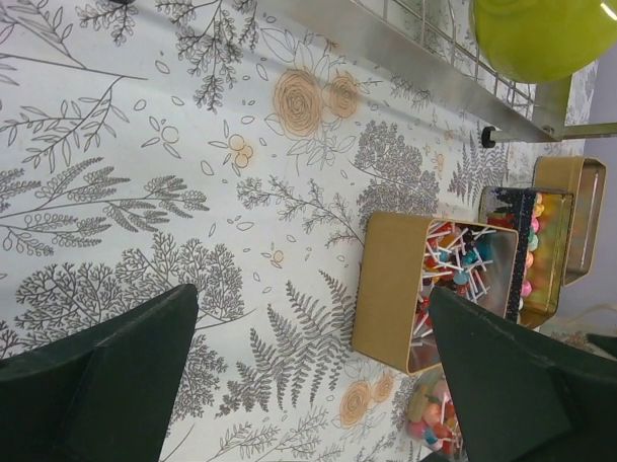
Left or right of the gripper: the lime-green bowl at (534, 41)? Right.
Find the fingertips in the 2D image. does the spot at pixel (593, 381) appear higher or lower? Lower.
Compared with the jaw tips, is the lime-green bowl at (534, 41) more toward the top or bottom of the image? Top.
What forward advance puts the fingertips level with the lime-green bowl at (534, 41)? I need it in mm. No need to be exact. About 181 millimetres.
